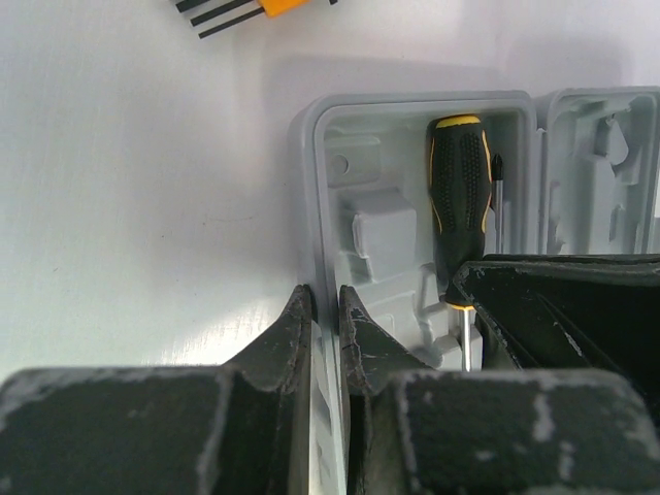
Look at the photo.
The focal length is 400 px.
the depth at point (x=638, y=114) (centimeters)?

24.4 centimeters

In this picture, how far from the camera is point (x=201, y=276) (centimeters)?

14.1 centimeters

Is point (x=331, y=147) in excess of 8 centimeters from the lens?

yep

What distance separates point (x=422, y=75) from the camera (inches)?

6.9 inches

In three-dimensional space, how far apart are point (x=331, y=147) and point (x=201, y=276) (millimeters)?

68 millimeters

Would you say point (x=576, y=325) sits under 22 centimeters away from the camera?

yep

